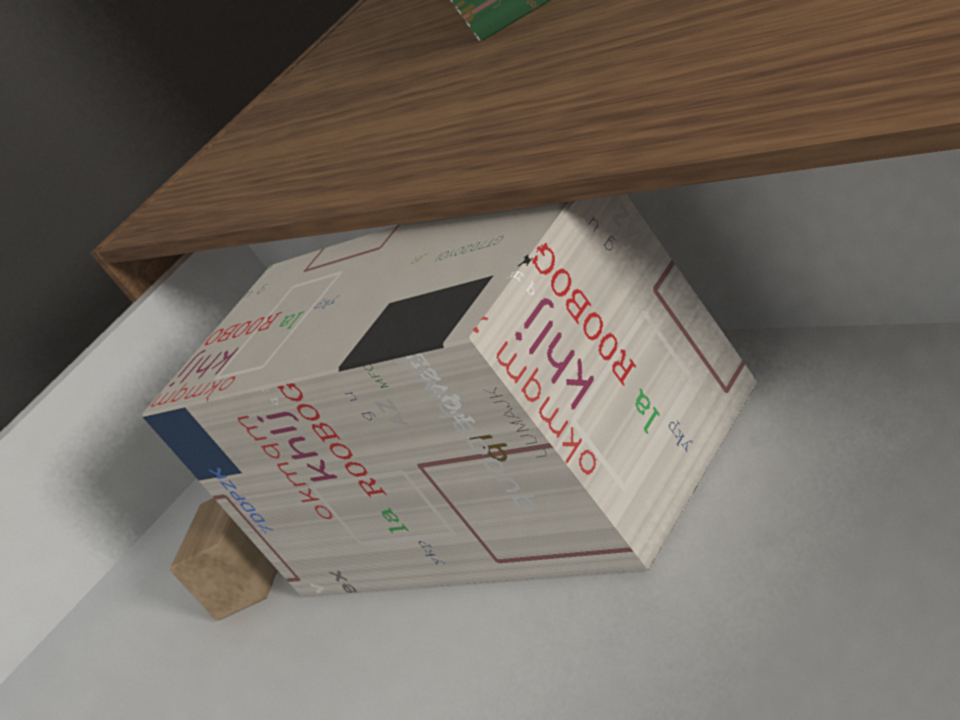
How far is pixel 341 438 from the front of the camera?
16.61 inches

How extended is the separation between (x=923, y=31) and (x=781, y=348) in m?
0.123

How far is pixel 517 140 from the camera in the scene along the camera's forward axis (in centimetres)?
42.6

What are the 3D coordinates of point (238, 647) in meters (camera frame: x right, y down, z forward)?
(-0.067, 0.080, 0.492)

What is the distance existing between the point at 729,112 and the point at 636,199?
90mm

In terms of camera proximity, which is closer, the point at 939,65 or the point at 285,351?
the point at 939,65

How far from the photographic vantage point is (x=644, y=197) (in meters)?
0.444

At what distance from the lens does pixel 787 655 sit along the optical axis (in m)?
0.343

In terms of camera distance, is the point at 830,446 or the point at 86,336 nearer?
the point at 830,446

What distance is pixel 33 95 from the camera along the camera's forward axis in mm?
797

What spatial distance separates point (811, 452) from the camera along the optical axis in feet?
1.292

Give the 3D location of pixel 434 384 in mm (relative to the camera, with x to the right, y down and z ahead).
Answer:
(-10, 5, 387)

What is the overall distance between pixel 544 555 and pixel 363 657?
0.062 meters

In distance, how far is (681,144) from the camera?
1.181ft

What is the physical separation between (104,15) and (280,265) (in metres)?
0.349

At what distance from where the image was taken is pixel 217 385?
0.445 m

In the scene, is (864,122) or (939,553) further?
(939,553)
